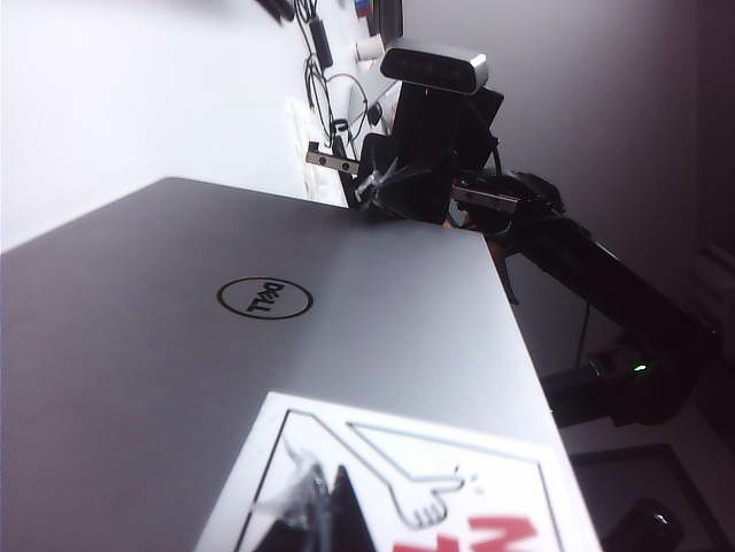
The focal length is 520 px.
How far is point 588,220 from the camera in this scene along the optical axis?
2.982 m

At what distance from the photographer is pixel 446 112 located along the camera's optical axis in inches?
15.41

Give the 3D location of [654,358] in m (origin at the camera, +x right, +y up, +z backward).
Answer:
(0.271, -0.079, -0.514)

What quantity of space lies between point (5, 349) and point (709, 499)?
12.538ft

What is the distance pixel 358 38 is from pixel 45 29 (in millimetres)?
1765

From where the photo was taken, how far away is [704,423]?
11.549 ft

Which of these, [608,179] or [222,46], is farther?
[608,179]

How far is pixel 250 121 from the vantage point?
597 mm

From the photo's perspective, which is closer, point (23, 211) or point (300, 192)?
point (23, 211)

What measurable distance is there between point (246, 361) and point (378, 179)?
0.672 ft

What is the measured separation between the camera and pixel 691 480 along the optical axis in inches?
125.12

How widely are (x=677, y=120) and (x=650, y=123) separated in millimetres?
139

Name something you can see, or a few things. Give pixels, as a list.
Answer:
- silver lid (173, 346)
- white sticker (459, 484)

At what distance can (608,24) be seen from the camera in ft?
8.476

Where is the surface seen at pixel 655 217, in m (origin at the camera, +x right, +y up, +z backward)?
(1.599, 0.342, -3.017)

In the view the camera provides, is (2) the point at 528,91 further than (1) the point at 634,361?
Yes

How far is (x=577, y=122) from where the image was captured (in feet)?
9.096

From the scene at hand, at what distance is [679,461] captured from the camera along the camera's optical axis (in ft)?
10.750
